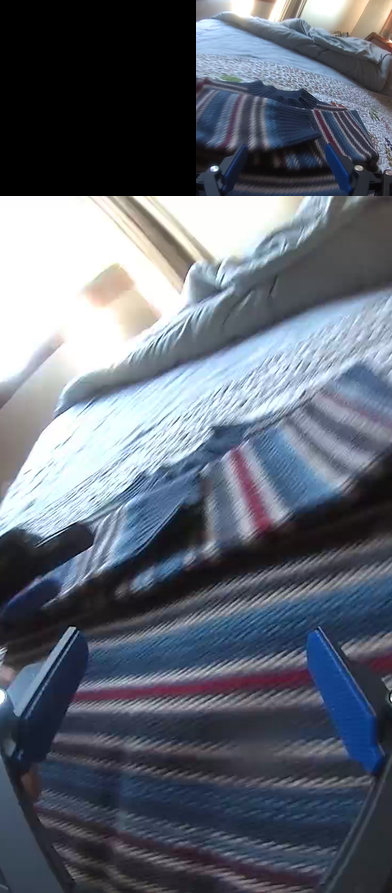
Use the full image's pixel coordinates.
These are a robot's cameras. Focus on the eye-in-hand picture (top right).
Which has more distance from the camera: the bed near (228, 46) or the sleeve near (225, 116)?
The bed.

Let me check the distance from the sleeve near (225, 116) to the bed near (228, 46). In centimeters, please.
50.2 cm.

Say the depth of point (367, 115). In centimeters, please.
41.1 cm.

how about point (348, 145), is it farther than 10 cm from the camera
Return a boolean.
True

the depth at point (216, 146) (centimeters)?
11.3 cm.

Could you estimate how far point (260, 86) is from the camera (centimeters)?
29.6 cm.

